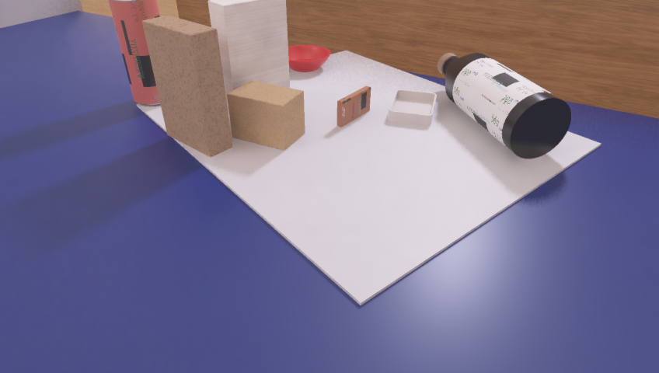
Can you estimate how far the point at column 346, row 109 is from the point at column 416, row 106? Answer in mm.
106 millimeters
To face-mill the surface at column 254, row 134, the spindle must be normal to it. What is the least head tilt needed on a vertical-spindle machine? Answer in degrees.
90 deg
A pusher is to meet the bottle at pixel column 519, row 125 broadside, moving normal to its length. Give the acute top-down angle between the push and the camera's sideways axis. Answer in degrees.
14 deg
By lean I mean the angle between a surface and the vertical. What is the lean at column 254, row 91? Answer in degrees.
90 deg
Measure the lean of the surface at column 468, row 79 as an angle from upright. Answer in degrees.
32 deg
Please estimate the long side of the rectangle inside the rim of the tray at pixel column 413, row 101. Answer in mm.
68 millimeters
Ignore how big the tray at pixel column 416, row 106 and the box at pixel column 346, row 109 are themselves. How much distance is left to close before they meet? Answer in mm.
26 millimeters
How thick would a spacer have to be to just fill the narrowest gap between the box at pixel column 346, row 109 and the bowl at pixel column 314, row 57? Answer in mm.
139 millimeters
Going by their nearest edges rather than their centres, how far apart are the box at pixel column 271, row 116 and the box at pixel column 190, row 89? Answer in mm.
15 millimeters
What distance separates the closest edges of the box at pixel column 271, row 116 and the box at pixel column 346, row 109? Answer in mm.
42 millimeters
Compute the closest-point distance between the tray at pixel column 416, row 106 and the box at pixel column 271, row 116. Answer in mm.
107 millimeters
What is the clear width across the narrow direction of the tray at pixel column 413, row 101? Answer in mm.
48 millimeters
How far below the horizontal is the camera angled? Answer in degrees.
34 deg
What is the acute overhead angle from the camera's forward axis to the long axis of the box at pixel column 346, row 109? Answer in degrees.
38 deg
